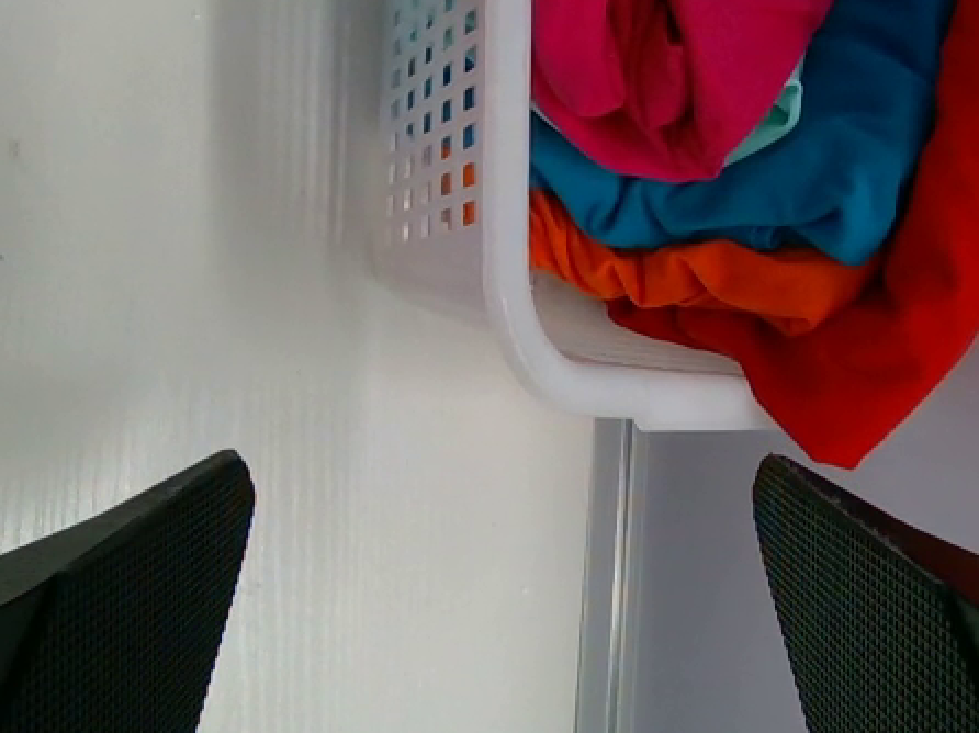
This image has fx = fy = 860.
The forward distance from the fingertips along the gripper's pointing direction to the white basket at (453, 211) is ten centimetres.
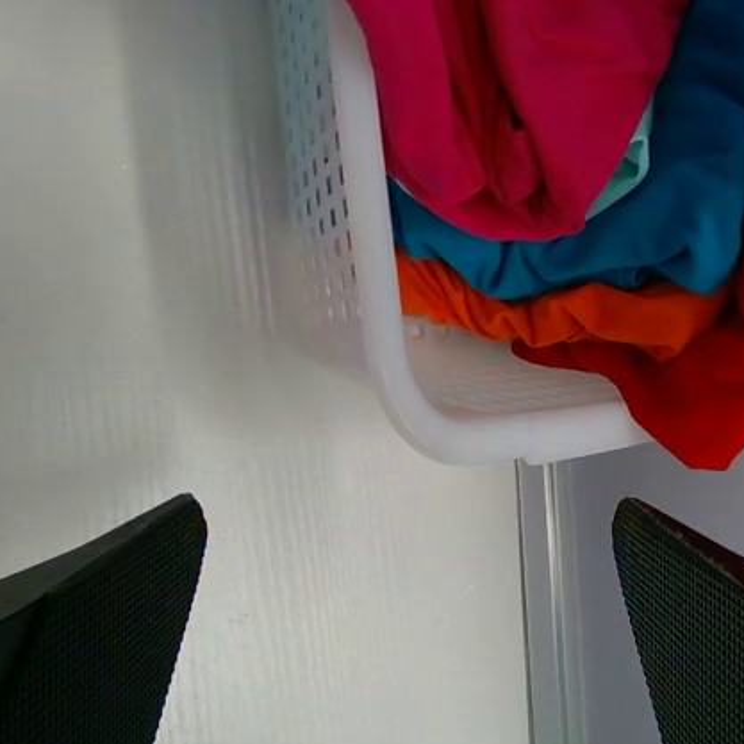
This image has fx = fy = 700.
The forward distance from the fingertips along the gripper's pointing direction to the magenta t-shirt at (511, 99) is thirteen centimetres.
